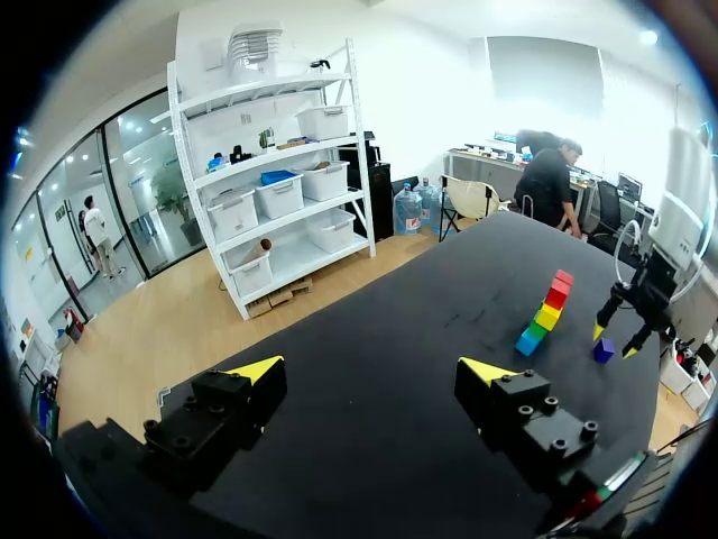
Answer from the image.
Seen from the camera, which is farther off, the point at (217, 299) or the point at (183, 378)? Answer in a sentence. When the point at (217, 299) and the point at (183, 378) are compared by camera distance, the farther is the point at (217, 299).
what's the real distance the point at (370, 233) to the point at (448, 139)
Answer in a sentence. Taking depth into account, the point at (370, 233) and the point at (448, 139) are 5.8 feet apart.
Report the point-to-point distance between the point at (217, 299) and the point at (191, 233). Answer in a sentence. The distance of the point at (217, 299) from the point at (191, 233) is about 4.5 feet.
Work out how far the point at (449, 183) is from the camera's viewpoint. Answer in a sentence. The camera sees the point at (449, 183) at a depth of 5.2 feet.
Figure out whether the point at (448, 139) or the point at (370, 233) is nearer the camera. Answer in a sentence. Looking at the point at (370, 233) and the point at (448, 139), what sits nearer the lens is the point at (370, 233).
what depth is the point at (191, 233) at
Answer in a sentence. The range from the camera to the point at (191, 233) is 7.5 feet.
